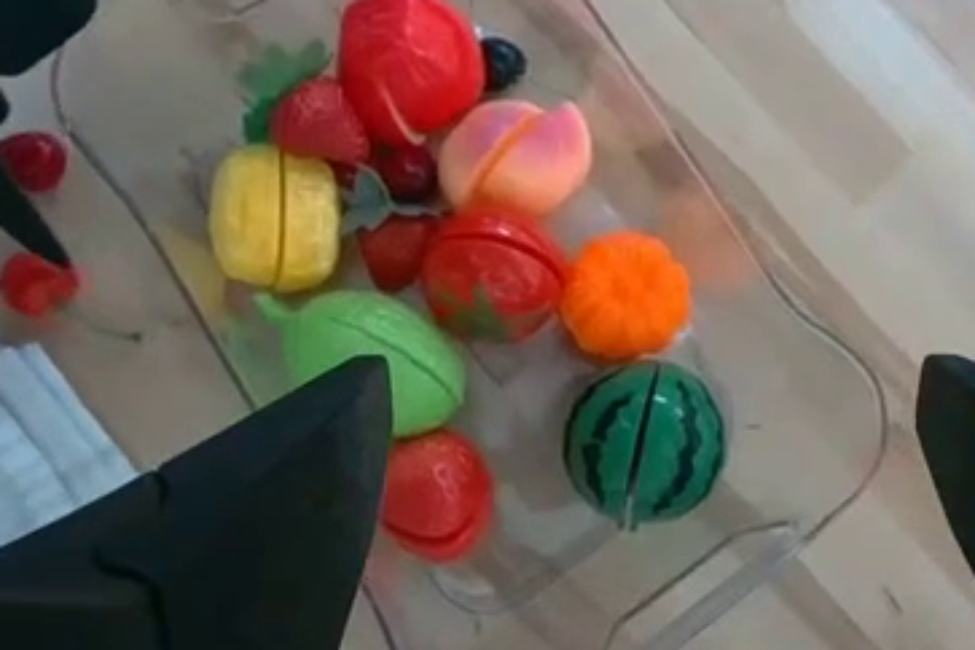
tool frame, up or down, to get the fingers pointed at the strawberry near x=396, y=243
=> For pointing at the strawberry near x=396, y=243, the required vertical shift in gripper coordinates is down.
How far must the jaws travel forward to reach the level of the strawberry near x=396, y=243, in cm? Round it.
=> 21 cm forward.
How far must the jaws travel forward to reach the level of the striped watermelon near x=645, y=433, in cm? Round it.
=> 17 cm forward.
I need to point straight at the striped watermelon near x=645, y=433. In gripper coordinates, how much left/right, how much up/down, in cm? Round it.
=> Go 1 cm to the right and 11 cm down.
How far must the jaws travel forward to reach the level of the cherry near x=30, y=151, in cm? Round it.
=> 23 cm forward.
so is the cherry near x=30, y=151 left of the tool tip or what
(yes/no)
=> Yes
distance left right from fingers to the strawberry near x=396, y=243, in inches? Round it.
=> Probably 3 in to the left.
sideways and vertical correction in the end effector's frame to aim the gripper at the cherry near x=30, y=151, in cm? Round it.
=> The in-plane displacement from the gripper axis to the cherry near x=30, y=151 amounts to 23 cm to the left and 3 cm down.
